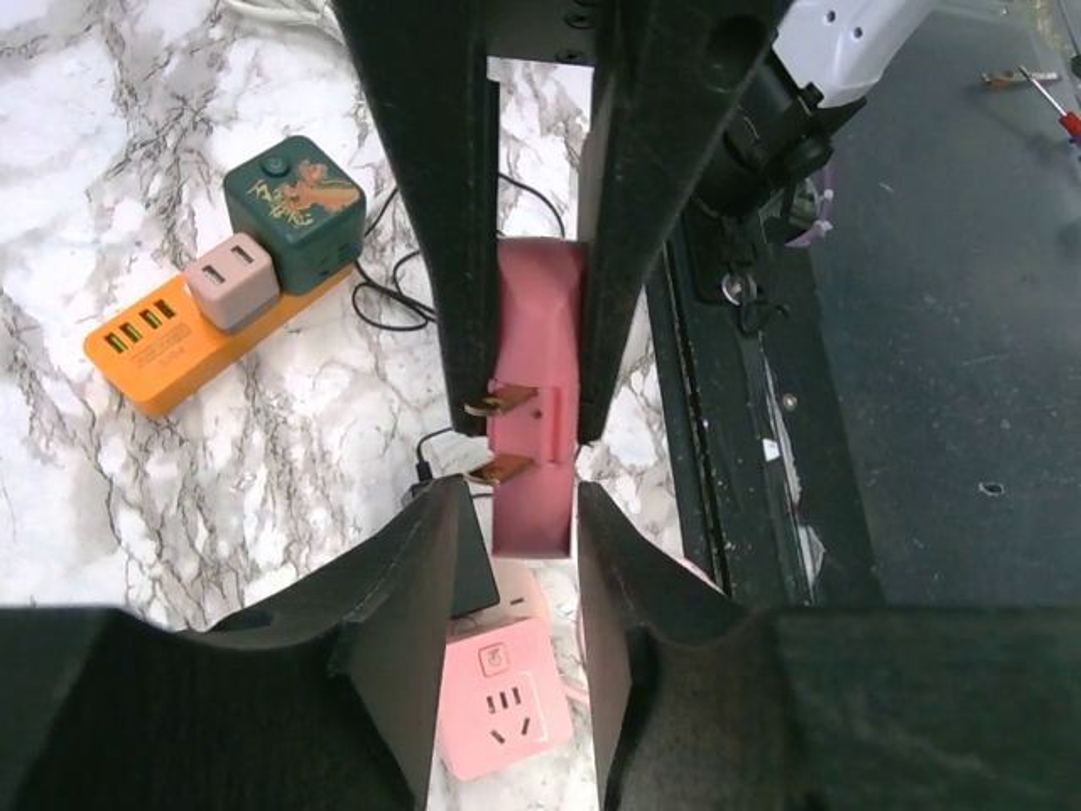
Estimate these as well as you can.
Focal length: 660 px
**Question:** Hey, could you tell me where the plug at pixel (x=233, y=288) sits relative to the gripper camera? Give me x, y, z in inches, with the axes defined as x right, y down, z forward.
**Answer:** (-6.4, -2.6, 13.4)

